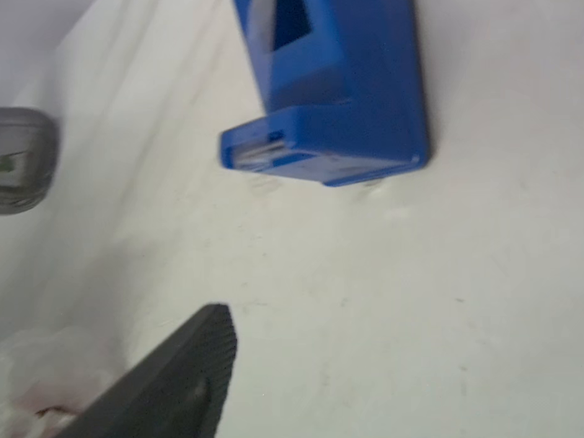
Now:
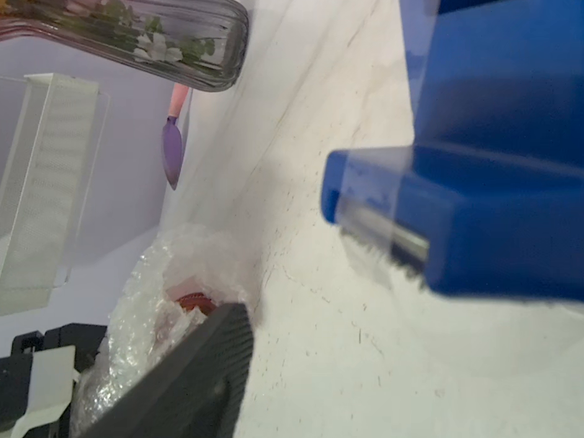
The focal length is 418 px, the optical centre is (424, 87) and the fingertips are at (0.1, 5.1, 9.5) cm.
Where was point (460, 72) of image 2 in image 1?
[287, 76]
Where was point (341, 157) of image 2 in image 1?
[228, 130]
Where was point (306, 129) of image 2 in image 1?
[159, 188]
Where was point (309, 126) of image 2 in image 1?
[162, 184]
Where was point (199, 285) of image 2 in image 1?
[46, 392]
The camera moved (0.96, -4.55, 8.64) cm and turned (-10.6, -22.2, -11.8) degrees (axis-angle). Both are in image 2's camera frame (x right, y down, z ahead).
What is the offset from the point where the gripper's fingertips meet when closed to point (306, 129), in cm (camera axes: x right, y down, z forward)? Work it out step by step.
In image 1: (159, 188)
Lens distortion: small
Without the rotation = (159, 188) rotated by (10.6, 22.2, 11.8) degrees = (346, 68)
Shift in y = 68 - 129 = -61 px
Pixels from centre = 68 - 87 = -19 px
Depth = (focal length * move down - pixels from centre * move ahead) / shift = (418 * (-4.55) - (-19) * 8.64) / (-61) = (-1901.9 - (-164.16)) / (-61) = -1737.74 / (-61) = 28.5 cm
Right of the camera ≈ -8.0 cm
Down from the camera ≈ 2.7 cm
From the fingertips = (right, down, depth) - fingertips = (-8.0, 2.7, 28.5) - (0.1, 5.1, 9.5) = (-8.1, -2.4, 19.0) cm
Between the fingers? no
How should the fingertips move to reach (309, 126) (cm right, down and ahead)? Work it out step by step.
In image 1: (162, 184)
Lens distortion: small
Without the rotation = (162, 184) rotated by (10.6, 22.2, 11.8) degrees = (348, 65)
Shift in y = 65 - 126 = -61 px
Pixels from centre = 65 - 87 = -22 px
Depth = (focal length * move down - pixels from centre * move ahead) / shift = (418 * (-4.55) - (-22) * 8.64) / (-61) = (-1901.9 - (-190.08)) / (-61) = -1711.82 / (-61) = 28.1 cm
Right of the camera ≈ -7.7 cm
Down from the camera ≈ 2.4 cm
From the fingertips = (right, down, depth) - fingertips = (-7.7, 2.4, 28.1) - (0.1, 5.1, 9.5) = (-7.8, -2.7, 18.6) cm
Between the fingers? no
